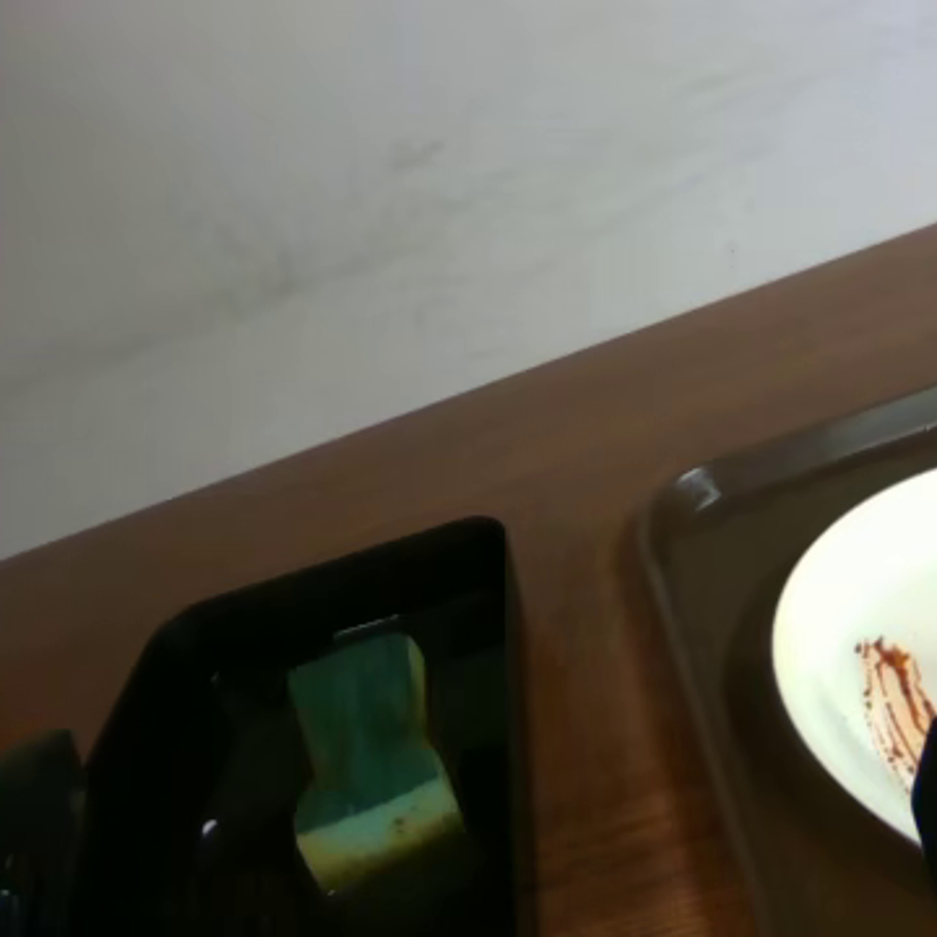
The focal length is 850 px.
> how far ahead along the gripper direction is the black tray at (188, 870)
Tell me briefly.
0.158 meters more.
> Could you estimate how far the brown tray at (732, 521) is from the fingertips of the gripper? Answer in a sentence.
That's about 0.314 meters.
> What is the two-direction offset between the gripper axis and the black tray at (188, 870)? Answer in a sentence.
The sideways and vertical offset from the gripper's axis to the black tray at (188, 870) is 0.126 meters to the left and 0.216 meters down.
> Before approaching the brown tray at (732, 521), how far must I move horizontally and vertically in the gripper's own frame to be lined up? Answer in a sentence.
It's 0.104 meters to the right and 0.121 meters down.
